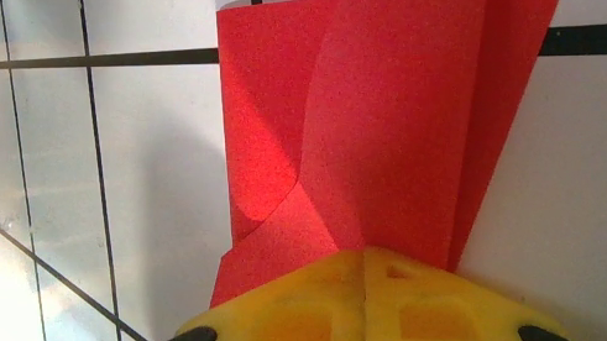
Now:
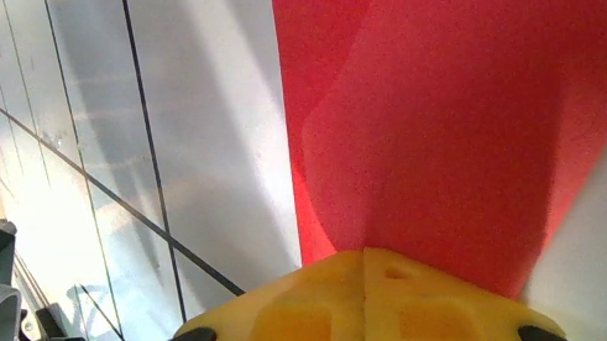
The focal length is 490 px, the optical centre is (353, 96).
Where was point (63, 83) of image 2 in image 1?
[22, 168]
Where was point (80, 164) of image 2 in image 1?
[30, 247]
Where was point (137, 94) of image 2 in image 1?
[97, 182]
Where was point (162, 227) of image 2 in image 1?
[110, 309]
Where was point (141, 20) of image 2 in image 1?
[106, 119]
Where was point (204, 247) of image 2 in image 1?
[150, 324]
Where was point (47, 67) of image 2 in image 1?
[6, 151]
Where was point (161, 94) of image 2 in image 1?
[119, 183]
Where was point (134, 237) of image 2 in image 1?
[80, 320]
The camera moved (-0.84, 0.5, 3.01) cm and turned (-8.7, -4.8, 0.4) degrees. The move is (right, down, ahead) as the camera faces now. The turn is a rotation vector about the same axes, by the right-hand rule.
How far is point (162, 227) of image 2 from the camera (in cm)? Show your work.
In image 1: (110, 309)
Lens distortion: small
Corrected for the turn = (110, 309) rotated by (8.7, 4.8, -0.4) degrees = (171, 221)
Disparity in x = 171 - 162 = 9 px, too small to triangulate
Estimated depth: about 17.9 cm
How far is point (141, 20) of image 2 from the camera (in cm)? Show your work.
In image 1: (106, 119)
Lens distortion: small
Corrected for the turn = (106, 119) rotated by (8.7, 4.8, -0.4) degrees = (155, 46)
Disparity in y = 46 - 20 = 26 px
Pixels from centre = 46 - 96 = -50 px
Depth = (focal length * move down - pixels from centre * move ahead) / disparity = (490 * 0.5 - (-50) * 3.01) / 26 = (245 - (-150.5)) / 26 = 395.5 / 26 = 15.2 cm
